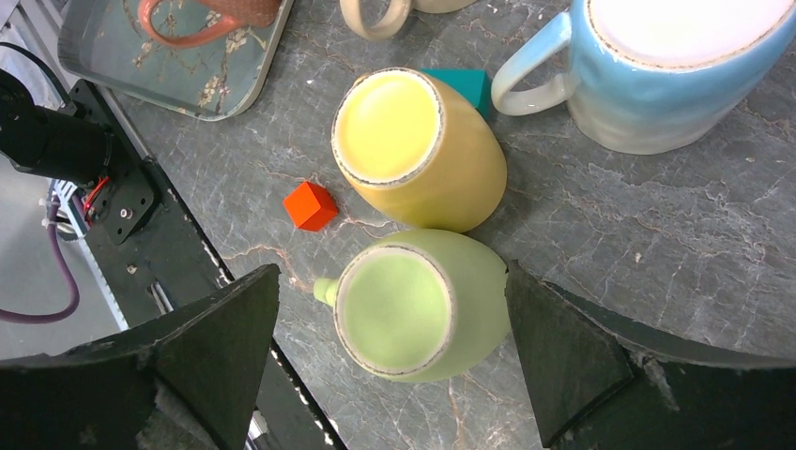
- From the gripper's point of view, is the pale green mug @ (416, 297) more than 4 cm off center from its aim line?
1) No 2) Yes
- 1
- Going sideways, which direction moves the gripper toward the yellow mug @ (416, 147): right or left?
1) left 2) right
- 2
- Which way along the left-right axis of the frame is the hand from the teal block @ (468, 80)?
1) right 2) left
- 2
